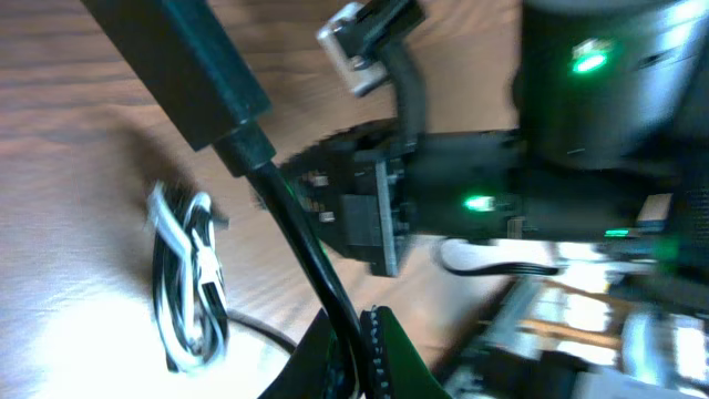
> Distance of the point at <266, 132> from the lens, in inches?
11.9 inches.
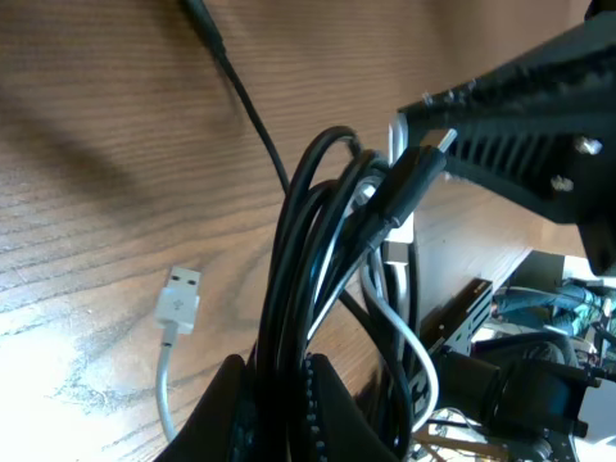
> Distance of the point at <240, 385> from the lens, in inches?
3.0 inches.
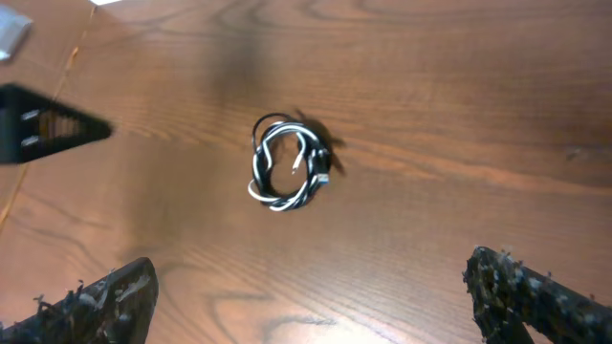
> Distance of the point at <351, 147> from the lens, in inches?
15.3 inches.
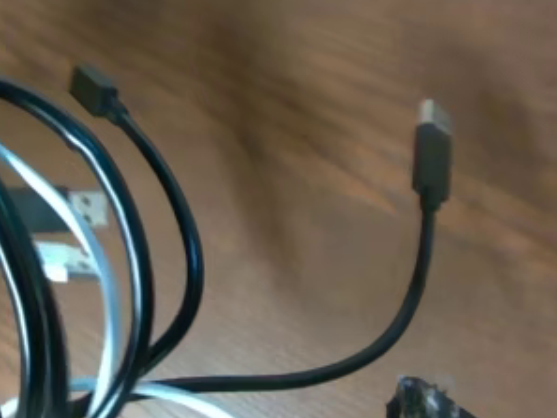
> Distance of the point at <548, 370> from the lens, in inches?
11.8 inches.
